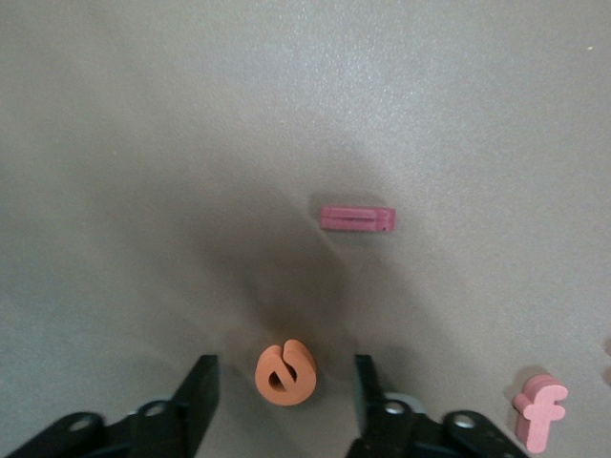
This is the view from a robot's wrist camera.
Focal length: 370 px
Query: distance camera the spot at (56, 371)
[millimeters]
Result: ~162 mm
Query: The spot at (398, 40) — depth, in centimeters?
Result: ~13.0 cm
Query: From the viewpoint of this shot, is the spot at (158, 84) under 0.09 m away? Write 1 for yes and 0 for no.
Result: 0
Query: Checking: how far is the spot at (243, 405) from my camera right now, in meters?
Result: ~0.163 m
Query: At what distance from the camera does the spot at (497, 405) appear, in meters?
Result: ~0.160 m
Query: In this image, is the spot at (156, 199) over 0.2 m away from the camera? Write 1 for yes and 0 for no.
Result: 0
